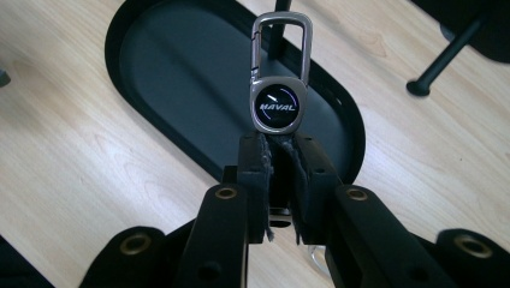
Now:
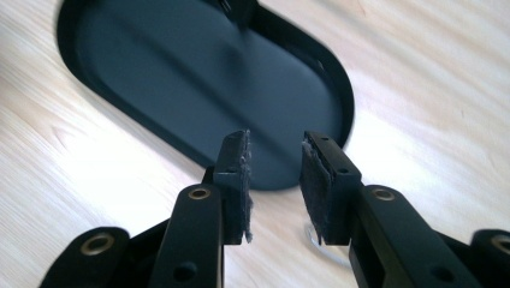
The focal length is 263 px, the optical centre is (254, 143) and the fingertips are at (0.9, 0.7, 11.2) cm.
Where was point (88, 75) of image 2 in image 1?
[129, 89]
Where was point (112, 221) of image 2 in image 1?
[142, 223]
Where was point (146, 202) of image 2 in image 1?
[172, 209]
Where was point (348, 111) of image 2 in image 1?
[359, 146]
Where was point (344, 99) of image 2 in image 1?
[356, 134]
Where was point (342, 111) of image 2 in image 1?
[353, 145]
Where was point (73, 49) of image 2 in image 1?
[118, 65]
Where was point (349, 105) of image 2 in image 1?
[360, 141]
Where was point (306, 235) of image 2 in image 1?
[309, 253]
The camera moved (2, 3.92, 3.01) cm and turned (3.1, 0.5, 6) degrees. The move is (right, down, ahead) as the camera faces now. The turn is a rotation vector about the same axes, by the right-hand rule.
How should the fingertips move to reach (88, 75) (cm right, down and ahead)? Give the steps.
Same point in image 1: (129, 89)
Lens distortion: small
Corrected for the turn = (129, 89) rotated by (-3.1, -0.5, -6) degrees = (123, 117)
Shift in y = 117 - 75 = 42 px
Pixels from centre = 117 - 143 = -26 px
Depth = (focal length * move down - pixels from centre * move ahead) / shift = (263 * 3.92 - (-26) * 3.01) / 42 = (1030.96 - (-78.26)) / 42 = 1109.22 / 42 = 26.4 cm
Right of the camera: about -16.9 cm
Down from the camera: about -7.0 cm
From the fingertips = (right, down, depth) - fingertips = (-16.9, -7.0, 26.4) - (0.9, 0.7, 11.2) = (-17.8, -7.7, 15.2) cm
Between the fingers? no
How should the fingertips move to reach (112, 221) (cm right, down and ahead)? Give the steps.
Same point in image 1: (142, 223)
Lens distortion: small
Corrected for the turn = (142, 223) rotated by (-3.1, -0.5, -6) degrees = (147, 251)
Shift in x = 147 - 112 = 35 px
Pixels from centre = 147 - 254 = -107 px
Depth = (focal length * move right - pixels from centre * move ahead) / shift = (263 * 2 - (-107) * 3.01) / 35 = (526 - (-322.07)) / 35 = 848.07 / 35 = 24.2 cm
Right of the camera = (x - centre x) * depth / focal length = (112 - 254) * 24.2 / 263 = -13.1 cm
Down from the camera = (y - centre y) * depth / focal length = (221 - 143) * 24.2 / 263 = 7.2 cm
From the fingertips = (right, down, depth) - fingertips = (-13.1, 7.2, 24.2) - (0.9, 0.7, 11.2) = (-14.0, 6.5, 13.0) cm
Between the fingers? no
